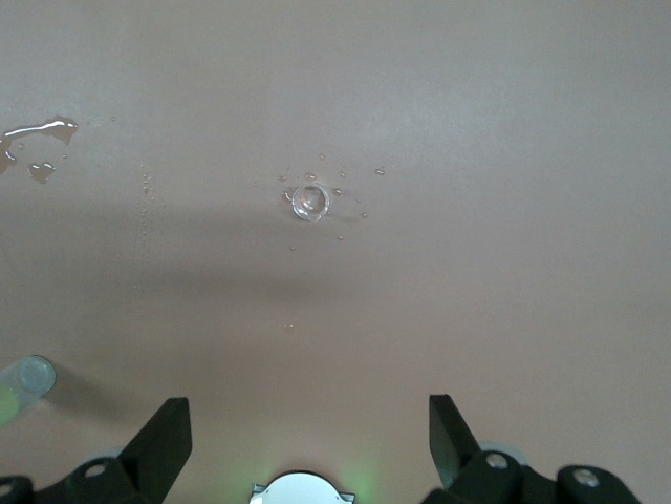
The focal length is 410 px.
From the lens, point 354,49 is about 57.5 cm away.
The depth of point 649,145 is 59.6 cm.
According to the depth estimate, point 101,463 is 10.4 cm from the camera.
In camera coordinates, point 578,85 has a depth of 58.0 cm.
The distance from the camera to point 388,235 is 63.3 cm.
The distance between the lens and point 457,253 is 63.7 cm.
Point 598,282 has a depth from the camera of 64.3 cm.
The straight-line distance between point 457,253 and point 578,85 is 29.5 cm.
